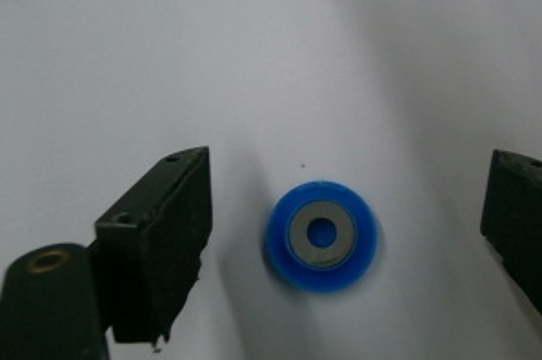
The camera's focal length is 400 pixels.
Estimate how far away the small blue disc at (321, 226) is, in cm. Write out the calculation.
Actual size ≈ 2.8 cm
Opposite edges: (321, 182), (321, 291)
Size in pixels = 291 − 182 = 109 px
Depth = focal length × actual size / size in pixels = 400 × 2.8 / 109 = 10.3 cm
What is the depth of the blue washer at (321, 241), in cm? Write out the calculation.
Actual size ≈ 2.8 cm
Opposite edges: (321, 182), (321, 291)
Size in pixels = 291 − 182 = 109 px
Depth = focal length × actual size / size in pixels = 400 × 2.8 / 109 = 10.3 cm
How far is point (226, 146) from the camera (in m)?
0.12
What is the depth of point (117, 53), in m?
0.13
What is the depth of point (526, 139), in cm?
12.2
